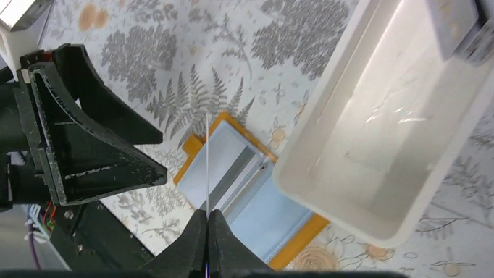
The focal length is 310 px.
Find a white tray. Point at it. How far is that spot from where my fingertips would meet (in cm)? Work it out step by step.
Where the fingertips would meet: at (208, 215), depth ≈ 14.9 cm
White tray: at (400, 101), depth ≈ 24.6 cm
Ahead = object depth - fingertip depth = 24.6 - 14.9 = 9.7 cm
Right of the fingertips ≈ 15.2 cm
Down from the fingertips ≈ -7.8 cm
Distance = √(ahead² + right² + down²) = √(9.7² + 15.2² + (-7.8)²) = 19.6 cm
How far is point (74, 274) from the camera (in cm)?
3.3
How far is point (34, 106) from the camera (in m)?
0.205
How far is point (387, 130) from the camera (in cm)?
24.9
